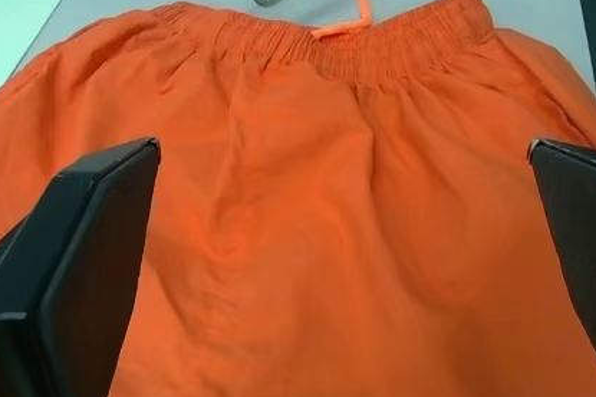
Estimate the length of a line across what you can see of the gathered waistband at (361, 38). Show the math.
Actual size ≈ 15.4 cm
Opposite edges: (212, 46), (491, 32)
Apparent size = √((491 − 212)² + (46 − 32)²) = 279 px
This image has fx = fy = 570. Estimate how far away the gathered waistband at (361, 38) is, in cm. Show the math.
Depth = focal length × actual size / apparent size = 570 × 15.4 / 279 = 31.5 cm
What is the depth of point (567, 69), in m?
0.271
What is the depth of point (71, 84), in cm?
33.6
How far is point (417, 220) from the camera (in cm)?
25.1
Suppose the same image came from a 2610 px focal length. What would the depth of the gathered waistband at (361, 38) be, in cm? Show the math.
Depth = focal length × actual size / apparent size = 2610 × 15.4 / 279 = 144.1 cm
